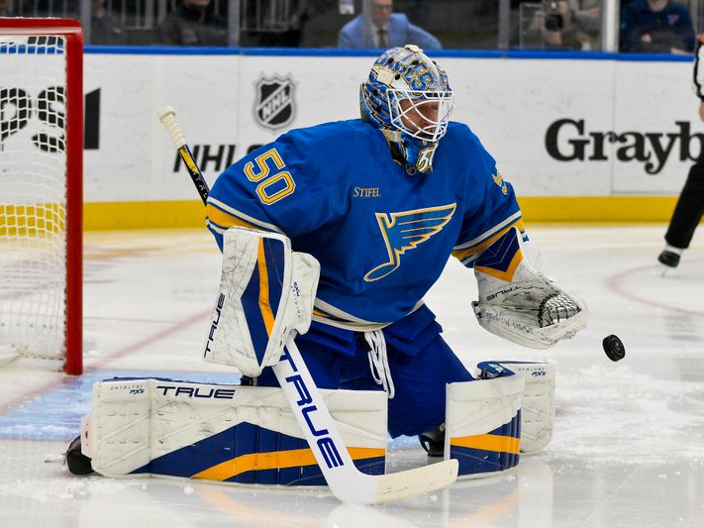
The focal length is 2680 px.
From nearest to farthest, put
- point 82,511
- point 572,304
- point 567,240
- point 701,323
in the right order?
point 82,511, point 572,304, point 701,323, point 567,240

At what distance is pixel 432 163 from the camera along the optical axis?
17.3 ft

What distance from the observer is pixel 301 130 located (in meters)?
5.17

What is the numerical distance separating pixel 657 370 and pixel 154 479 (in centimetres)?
268

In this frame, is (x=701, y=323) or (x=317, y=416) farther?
(x=701, y=323)

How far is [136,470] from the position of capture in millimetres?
5155

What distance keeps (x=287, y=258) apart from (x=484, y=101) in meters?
9.96

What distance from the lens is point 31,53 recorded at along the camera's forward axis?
1183 centimetres

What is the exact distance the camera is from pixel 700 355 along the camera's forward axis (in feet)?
26.3

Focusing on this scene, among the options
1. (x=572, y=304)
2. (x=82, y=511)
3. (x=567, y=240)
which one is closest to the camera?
(x=82, y=511)

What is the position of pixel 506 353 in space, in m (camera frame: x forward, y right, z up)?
(8.07, 0.47, -0.27)

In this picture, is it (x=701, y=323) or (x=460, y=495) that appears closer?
(x=460, y=495)

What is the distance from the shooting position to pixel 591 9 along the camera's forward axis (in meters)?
15.1

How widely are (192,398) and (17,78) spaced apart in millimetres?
6784

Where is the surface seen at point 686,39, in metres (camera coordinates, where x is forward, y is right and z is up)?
(15.25, 1.91, 1.28)

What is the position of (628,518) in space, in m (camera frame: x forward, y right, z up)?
(4.79, 0.49, -0.45)

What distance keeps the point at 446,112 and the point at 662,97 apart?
32.9 feet

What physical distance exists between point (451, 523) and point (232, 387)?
2.01 ft

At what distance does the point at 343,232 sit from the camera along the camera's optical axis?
5168 millimetres

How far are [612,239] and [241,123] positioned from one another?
2021 mm

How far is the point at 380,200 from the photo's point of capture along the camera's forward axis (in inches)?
202

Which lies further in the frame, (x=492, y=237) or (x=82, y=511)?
(x=492, y=237)

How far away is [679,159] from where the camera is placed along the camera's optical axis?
1523cm
